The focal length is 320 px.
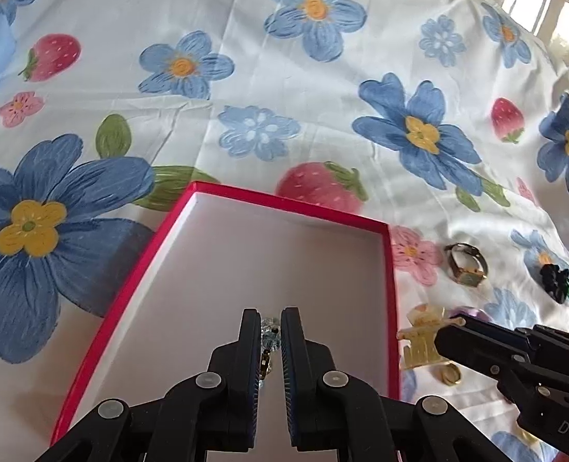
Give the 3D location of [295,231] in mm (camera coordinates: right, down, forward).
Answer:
(12, 0, 327)

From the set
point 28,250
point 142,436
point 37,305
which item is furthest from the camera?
point 28,250

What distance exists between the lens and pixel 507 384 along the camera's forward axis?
0.112 meters

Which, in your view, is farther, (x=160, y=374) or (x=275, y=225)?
(x=275, y=225)

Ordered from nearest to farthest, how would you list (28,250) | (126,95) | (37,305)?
1. (37,305)
2. (28,250)
3. (126,95)

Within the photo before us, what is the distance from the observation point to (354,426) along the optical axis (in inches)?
2.43

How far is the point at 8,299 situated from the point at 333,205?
0.354 m

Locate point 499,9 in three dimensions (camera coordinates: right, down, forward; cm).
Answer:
(50.4, -51.2, 47.5)

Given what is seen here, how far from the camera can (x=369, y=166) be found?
43.2 centimetres

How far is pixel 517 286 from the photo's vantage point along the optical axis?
348 mm

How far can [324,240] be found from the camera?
12.81 inches

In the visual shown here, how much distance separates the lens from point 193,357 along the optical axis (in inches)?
8.59

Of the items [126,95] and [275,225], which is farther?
[126,95]

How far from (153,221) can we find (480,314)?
0.354 metres

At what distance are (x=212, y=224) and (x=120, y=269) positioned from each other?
0.348ft

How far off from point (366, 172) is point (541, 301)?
0.321m

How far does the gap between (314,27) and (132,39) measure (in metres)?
0.292

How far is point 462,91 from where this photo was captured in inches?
21.74

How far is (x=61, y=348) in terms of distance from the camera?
0.606ft

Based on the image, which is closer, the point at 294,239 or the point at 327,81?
the point at 294,239

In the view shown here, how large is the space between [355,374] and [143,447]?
20.0 centimetres

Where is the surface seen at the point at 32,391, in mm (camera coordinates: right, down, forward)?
(-179, 114, 153)

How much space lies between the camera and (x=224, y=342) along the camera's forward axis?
0.234 metres
